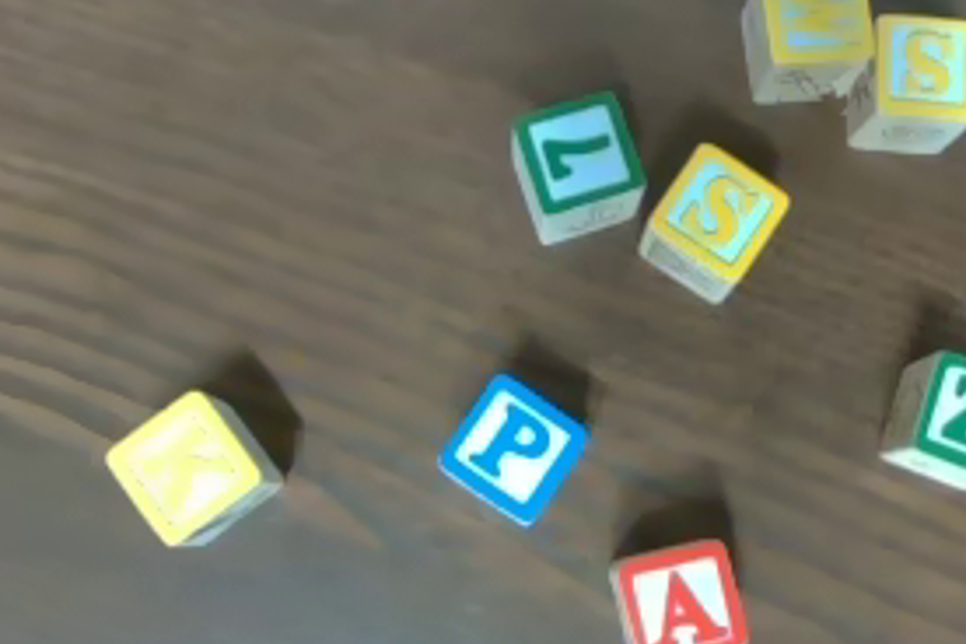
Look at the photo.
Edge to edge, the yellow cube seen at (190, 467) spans 3 centimetres.
